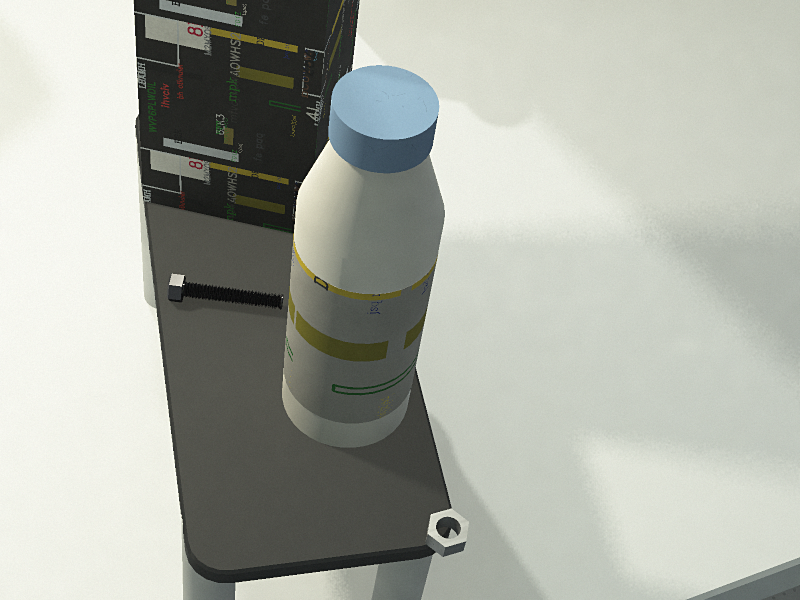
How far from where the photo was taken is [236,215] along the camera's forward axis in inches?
21.06

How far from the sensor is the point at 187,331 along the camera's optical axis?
19.79 inches

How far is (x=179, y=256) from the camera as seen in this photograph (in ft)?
1.720

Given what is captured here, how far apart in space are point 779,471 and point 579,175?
190 mm

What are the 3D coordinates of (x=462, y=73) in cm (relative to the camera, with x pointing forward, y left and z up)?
(75.9, -3.4, 12.4)

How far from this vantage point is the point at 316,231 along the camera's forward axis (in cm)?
40.5

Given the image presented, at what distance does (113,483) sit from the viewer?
57.4 cm

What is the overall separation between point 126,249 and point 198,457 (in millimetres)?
209

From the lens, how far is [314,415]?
0.469 metres

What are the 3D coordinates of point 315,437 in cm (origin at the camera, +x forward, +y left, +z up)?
(47.8, 2.9, -4.7)

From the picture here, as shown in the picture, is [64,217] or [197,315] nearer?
[197,315]

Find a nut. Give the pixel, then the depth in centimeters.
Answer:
(448, 522), 46.1 centimeters

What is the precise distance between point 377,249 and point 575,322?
27.2 cm

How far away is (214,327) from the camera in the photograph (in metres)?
0.505

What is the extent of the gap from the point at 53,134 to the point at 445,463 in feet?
0.870

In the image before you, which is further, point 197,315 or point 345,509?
point 197,315

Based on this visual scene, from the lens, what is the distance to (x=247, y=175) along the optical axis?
517 mm
